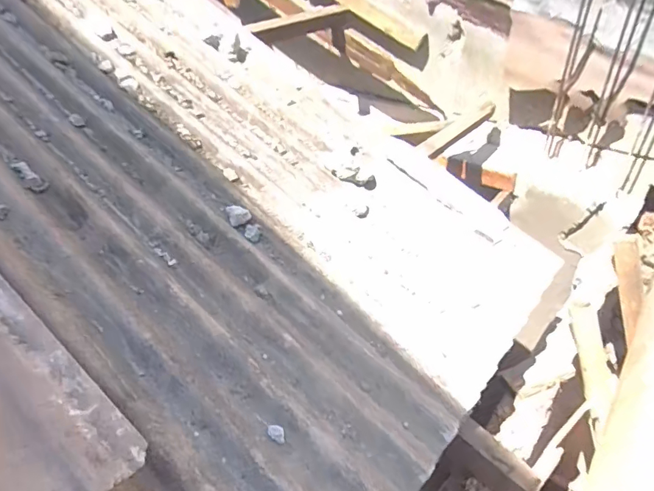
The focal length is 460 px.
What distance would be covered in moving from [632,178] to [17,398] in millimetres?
1645

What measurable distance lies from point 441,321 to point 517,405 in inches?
13.00

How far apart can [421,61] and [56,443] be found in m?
1.717

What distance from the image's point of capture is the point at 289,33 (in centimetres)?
165.1

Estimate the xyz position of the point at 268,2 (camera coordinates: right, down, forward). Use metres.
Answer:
(-0.262, -1.098, 2.065)

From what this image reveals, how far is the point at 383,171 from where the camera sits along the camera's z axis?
1069mm

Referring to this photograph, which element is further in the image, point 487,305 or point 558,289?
point 558,289

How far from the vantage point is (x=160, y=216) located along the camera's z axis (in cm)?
80.0

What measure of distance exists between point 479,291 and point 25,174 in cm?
85.8

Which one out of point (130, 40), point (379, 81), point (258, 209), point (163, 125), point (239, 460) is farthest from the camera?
point (379, 81)

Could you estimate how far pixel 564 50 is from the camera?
1.368m

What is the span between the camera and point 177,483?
0.553 metres

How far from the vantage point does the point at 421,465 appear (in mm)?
630

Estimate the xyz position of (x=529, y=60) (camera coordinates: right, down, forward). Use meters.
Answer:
(0.661, -0.605, 1.494)

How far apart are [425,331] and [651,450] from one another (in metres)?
1.544

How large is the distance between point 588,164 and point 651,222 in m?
0.270

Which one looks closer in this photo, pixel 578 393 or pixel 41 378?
pixel 41 378

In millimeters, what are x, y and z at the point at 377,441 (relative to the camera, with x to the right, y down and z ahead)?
(71, 275, 641)

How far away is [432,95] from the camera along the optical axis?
1.786 meters

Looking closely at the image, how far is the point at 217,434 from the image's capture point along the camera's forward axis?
1.979 ft

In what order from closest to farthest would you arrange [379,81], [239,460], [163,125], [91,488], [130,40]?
[91,488]
[239,460]
[163,125]
[130,40]
[379,81]

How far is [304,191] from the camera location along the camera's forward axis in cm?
96.6

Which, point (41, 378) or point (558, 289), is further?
point (558, 289)
